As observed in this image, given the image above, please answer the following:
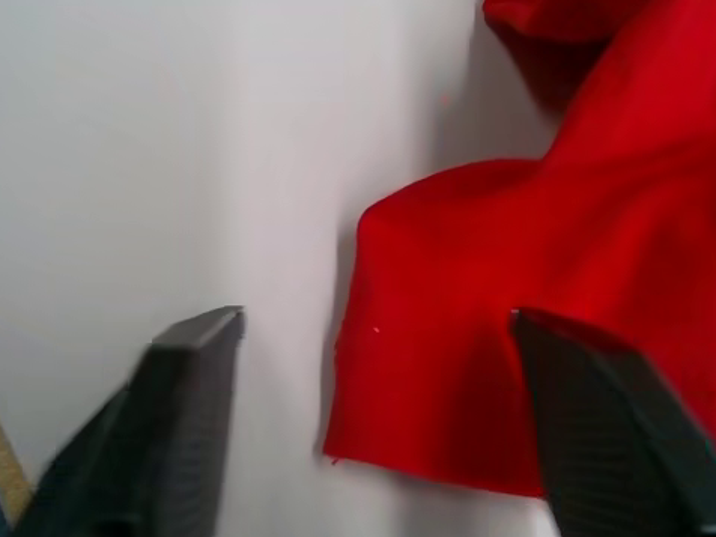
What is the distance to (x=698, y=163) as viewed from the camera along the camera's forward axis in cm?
12.6

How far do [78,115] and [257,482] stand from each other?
75 mm

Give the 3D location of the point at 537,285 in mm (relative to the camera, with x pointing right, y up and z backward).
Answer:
(34, -3, -112)

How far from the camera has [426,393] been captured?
0.101 m

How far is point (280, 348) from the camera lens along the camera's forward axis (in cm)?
10.3

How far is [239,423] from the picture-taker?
9.7 cm

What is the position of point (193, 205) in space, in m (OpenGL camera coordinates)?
(-0.031, 0.012, -0.109)

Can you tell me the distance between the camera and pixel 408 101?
5.22 inches

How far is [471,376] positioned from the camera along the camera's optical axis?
10.3cm

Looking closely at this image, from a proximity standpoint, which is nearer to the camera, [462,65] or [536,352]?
[536,352]

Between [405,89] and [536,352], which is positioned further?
[405,89]

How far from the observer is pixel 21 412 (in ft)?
0.300

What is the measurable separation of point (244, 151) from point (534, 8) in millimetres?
84

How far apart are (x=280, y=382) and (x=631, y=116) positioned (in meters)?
0.087

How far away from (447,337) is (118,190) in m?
0.066

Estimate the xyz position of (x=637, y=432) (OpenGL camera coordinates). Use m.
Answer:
(0.031, -0.018, -0.065)

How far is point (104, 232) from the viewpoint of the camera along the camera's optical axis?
104 mm

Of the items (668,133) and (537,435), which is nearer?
(537,435)

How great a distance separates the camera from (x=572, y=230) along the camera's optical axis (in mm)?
117

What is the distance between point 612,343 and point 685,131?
73 millimetres

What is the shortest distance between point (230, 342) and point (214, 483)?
0.88 inches
